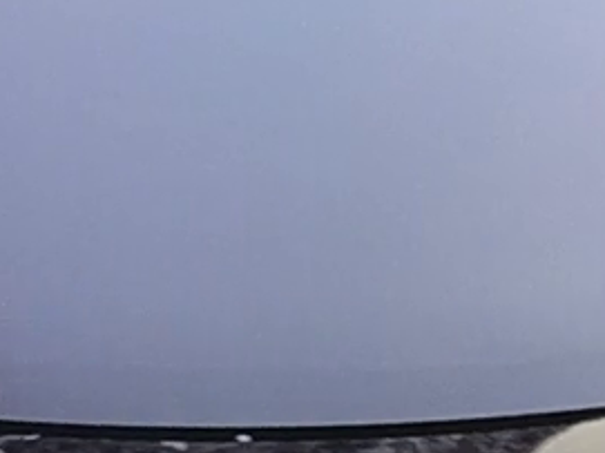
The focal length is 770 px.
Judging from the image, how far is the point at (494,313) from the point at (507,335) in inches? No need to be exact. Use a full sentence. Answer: The direct distance between the point at (494,313) and the point at (507,335) works out to 1 in.
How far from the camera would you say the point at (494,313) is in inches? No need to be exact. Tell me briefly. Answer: The scene depth at the point at (494,313) is 21 in.
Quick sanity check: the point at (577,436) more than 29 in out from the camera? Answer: no
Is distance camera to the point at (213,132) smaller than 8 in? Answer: no
